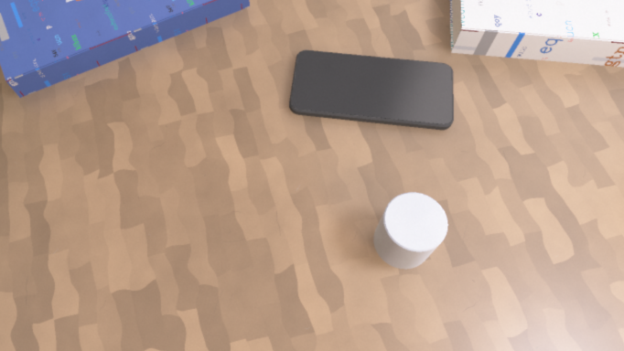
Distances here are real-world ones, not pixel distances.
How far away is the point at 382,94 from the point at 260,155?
4.87 inches

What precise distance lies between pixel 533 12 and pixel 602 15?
0.06 m

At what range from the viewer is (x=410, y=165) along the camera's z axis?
1.404 ft

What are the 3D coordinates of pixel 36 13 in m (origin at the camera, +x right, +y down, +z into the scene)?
(-0.262, -0.155, 0.454)

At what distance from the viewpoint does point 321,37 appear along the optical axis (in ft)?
1.59

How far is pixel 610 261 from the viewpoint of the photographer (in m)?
0.40

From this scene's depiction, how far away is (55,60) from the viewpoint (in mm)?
431

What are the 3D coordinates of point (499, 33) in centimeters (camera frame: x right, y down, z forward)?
(16.6, -12.7, 45.6)

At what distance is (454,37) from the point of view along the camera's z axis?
0.49 meters

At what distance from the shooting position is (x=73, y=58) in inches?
17.23

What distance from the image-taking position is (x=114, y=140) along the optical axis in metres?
0.43

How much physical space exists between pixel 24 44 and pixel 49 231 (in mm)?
182

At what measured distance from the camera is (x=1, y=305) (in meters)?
0.36

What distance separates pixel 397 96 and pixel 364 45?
2.76 inches

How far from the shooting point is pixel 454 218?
40.8 centimetres

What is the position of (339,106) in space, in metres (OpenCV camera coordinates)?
(0.024, -0.061, 0.442)
